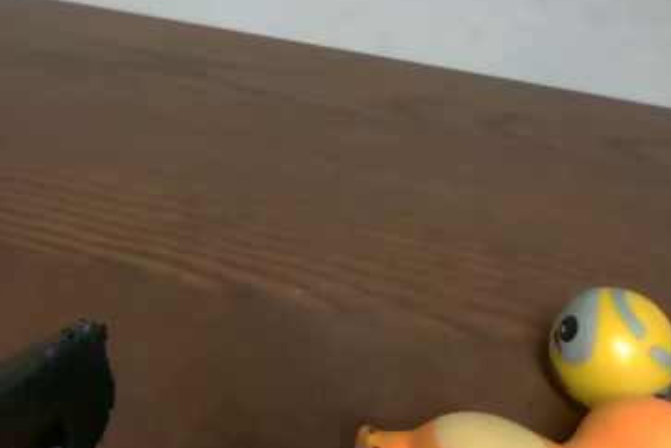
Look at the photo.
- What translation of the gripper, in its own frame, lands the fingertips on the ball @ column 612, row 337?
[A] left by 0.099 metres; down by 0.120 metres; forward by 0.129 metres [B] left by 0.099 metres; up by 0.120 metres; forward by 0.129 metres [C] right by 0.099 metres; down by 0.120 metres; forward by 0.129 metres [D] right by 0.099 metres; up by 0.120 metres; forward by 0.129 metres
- [C]
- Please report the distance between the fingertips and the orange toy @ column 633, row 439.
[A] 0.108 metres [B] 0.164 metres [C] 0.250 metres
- [B]
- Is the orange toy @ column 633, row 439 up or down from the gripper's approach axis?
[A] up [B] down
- [B]
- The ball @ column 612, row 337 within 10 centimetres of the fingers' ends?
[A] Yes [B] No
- [B]
